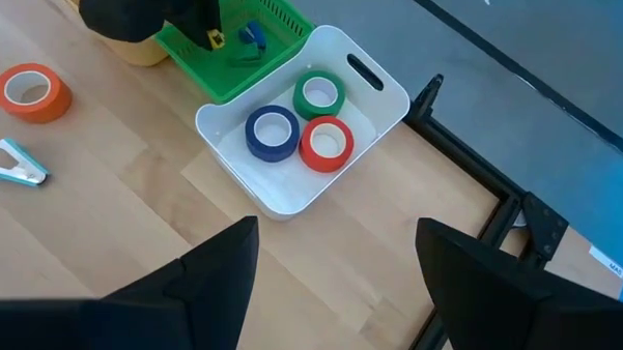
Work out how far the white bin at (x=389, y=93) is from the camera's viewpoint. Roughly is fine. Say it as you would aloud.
Three hundred seventy-seven millimetres.

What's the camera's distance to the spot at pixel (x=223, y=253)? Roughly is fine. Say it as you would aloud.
Seventy-seven millimetres.

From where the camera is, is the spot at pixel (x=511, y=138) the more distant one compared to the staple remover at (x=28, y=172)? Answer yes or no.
Yes.

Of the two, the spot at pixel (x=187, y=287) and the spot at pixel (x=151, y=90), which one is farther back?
The spot at pixel (x=151, y=90).

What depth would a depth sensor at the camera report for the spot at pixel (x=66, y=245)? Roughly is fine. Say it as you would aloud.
Three hundred thirty-three millimetres.

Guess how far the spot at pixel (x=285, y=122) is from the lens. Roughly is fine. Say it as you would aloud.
Three hundred eighty-five millimetres.

